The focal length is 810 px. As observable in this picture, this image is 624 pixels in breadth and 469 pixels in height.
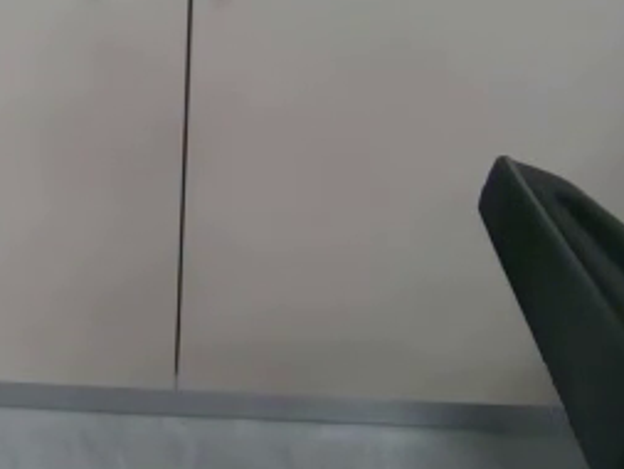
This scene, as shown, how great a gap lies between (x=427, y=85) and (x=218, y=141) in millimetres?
153

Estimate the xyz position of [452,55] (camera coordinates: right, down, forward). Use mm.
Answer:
(91, -121, 580)

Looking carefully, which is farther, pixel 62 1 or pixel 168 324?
pixel 168 324

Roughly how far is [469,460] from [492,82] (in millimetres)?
497

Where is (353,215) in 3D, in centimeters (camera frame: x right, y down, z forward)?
(3.0, -1.5, 67.5)

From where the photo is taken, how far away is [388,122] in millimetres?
613

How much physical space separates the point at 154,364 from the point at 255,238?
0.19 metres

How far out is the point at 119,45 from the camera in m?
0.54

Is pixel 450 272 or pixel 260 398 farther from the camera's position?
pixel 260 398

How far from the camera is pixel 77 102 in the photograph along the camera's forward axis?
0.56 m

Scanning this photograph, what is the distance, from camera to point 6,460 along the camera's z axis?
0.84 meters

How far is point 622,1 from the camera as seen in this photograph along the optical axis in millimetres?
570

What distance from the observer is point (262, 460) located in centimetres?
90.2

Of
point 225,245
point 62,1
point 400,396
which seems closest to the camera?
point 62,1

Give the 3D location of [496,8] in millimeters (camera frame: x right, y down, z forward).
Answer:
(115, -147, 561)

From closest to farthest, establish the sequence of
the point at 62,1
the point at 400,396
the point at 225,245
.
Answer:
the point at 62,1
the point at 225,245
the point at 400,396

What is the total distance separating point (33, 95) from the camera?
1.820 ft

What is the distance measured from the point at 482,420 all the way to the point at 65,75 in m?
0.65

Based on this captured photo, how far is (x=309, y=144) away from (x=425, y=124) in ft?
0.27

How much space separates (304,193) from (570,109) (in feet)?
0.64

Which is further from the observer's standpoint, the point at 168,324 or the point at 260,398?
the point at 260,398

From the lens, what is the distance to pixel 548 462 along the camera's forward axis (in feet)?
3.16

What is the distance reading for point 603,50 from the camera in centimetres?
59.3
